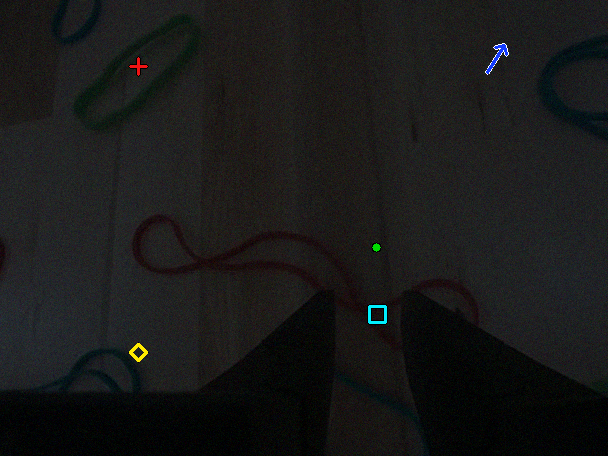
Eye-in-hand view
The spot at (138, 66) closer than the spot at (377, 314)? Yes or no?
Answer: no
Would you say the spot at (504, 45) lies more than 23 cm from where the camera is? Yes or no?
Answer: no
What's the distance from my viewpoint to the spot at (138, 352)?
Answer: 17.9 cm
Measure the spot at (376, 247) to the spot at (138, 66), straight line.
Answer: 15.4 cm
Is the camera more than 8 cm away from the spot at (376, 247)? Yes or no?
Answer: yes
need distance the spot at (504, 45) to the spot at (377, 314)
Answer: 11.8 cm
